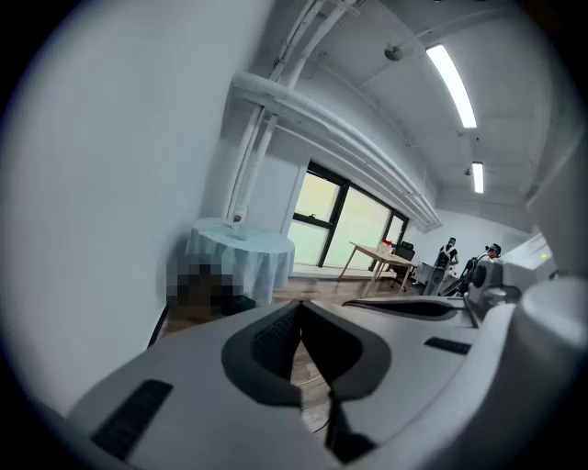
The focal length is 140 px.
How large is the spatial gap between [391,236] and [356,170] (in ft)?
7.632

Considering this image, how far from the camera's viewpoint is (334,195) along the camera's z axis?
2366 millimetres

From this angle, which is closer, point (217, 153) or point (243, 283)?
point (243, 283)

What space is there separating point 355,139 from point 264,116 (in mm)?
1048

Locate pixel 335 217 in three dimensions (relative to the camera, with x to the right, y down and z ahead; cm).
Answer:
(70.5, -31.2, 238.5)

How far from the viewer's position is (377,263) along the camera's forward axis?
10.746 feet

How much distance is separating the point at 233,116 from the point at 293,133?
74.6cm

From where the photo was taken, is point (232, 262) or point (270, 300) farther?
point (270, 300)

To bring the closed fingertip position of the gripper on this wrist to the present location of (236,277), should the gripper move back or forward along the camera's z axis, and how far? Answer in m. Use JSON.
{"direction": "forward", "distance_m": 0.627}

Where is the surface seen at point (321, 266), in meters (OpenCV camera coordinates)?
(0.477, 0.607, 2.564)

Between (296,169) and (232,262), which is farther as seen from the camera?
(296,169)

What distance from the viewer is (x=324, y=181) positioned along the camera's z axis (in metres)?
2.212

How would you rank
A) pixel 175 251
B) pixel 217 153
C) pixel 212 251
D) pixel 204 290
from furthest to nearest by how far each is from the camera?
1. pixel 217 153
2. pixel 204 290
3. pixel 175 251
4. pixel 212 251

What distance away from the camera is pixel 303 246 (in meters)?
2.382

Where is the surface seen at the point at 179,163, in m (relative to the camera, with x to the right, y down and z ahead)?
(-0.740, -0.453, 0.673)

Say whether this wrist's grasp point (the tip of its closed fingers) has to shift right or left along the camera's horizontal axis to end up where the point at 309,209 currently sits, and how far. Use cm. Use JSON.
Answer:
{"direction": "right", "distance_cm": 21.2}

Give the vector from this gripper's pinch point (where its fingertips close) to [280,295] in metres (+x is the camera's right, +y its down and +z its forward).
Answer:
(-0.187, 0.659, 1.437)

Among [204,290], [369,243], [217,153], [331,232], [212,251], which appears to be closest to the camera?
[212,251]

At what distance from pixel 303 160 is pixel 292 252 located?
1.301 metres

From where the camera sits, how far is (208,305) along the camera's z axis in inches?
40.88

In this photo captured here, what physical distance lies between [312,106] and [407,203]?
296.5cm

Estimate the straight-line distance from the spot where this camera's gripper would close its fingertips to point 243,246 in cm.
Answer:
70.1

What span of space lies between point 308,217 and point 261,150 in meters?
1.260

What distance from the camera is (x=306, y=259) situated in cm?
248.2

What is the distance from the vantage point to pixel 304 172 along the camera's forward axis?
1.722m

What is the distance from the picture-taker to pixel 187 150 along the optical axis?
70.7cm

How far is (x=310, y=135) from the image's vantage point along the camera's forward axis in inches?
63.01
